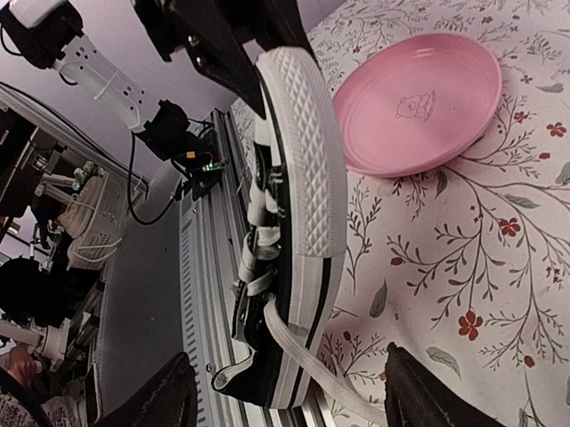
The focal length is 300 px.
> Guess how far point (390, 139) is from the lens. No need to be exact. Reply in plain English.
It's about 282 millimeters away.
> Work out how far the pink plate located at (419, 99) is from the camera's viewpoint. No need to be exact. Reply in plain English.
279 millimeters.
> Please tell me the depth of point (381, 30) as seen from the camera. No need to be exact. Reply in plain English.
Somewhere near 401 millimeters.
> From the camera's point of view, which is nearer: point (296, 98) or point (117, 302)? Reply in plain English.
Point (296, 98), I think.
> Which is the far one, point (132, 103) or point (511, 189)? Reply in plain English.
It's point (132, 103).
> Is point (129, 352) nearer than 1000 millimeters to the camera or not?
Yes.
